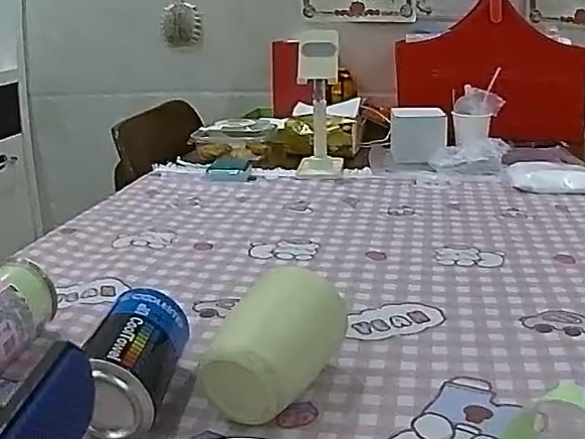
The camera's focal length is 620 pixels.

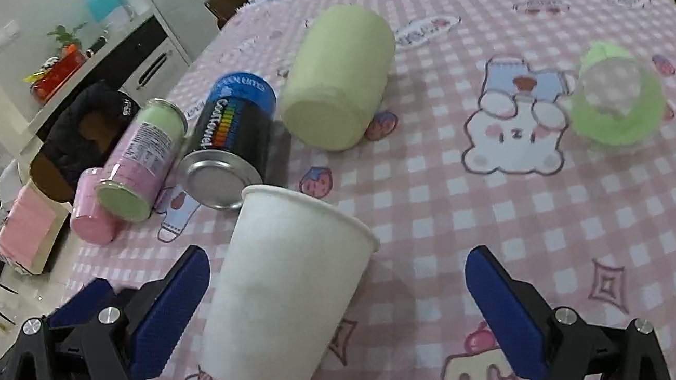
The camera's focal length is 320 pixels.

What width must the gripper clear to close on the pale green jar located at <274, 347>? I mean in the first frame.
7.3 cm

